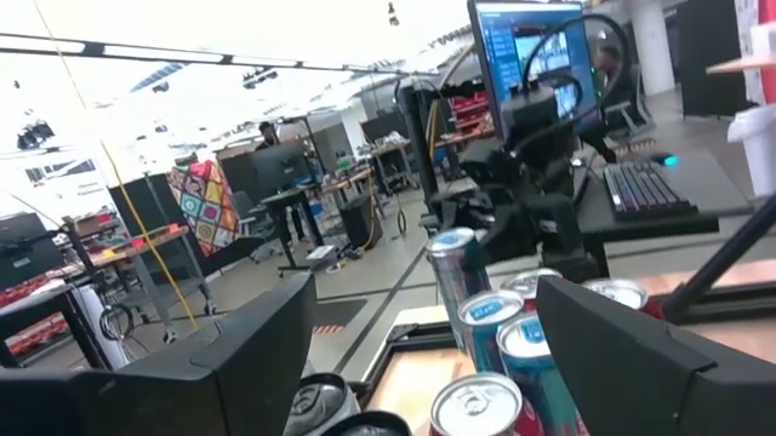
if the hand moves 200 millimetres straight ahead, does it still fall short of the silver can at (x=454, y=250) Yes.
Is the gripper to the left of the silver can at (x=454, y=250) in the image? Yes.
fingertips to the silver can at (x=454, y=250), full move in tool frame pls Right by 50 millimetres, down by 103 millimetres, forward by 258 millimetres.
